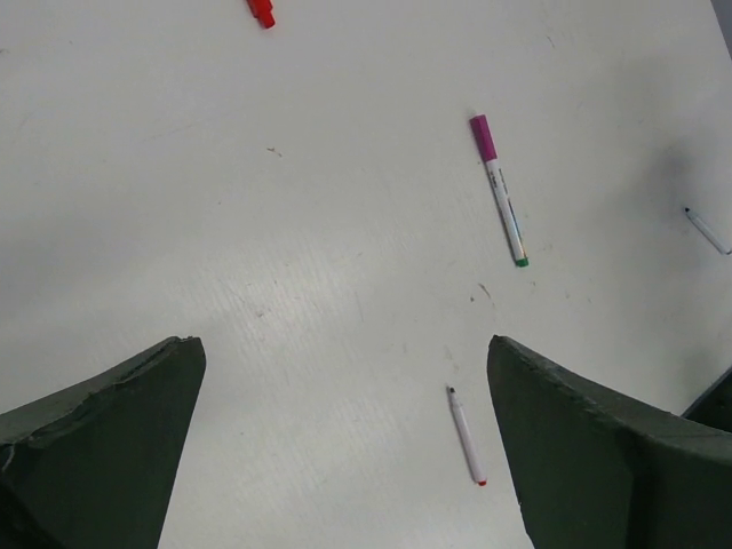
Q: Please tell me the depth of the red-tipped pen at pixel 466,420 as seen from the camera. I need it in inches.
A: It's about 16.2 inches away.
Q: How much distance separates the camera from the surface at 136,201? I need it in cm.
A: About 31.7 centimetres from the camera.
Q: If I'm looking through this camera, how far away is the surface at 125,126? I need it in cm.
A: 31.7 centimetres or so.
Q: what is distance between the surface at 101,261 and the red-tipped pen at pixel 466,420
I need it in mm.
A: Best guess: 300 millimetres.
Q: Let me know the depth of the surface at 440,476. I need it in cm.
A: About 40.1 centimetres from the camera.
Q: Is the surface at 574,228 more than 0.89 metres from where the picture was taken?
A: No.
